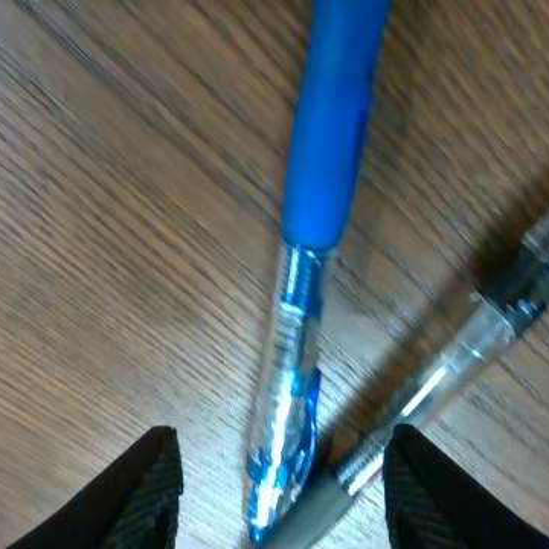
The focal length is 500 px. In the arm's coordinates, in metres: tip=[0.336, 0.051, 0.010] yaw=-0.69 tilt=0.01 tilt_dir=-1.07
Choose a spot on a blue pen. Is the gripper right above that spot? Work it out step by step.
Blue pen: pixel (339, 144)
Where the gripper would land: (283, 402)
Offset right in the picture ≈ 0.008 m
Offset up in the picture ≈ 0.056 m
Picture right, in the arm's axes = (cos(yaw), sin(yaw)) = (cos(-0.69), sin(-0.69)) = (0.771, -0.637)
Picture up, in the arm's axes = (-sin(yaw), cos(yaw)) = (0.637, 0.771)
Move = offset right × picture right + offset up × picture up = 0.008 × (0.771, -0.637) + 0.056 × (0.637, 0.771) = (0.042, 0.038) m
New position = tip + move = (0.336, 0.051) + (0.042, 0.038) = (0.378, 0.089) m
Distance to move = √(0.042² + 0.038²) = 0.057 m
Lined up (within 0.02 m)? 0.057 ≥ 0.02, so no
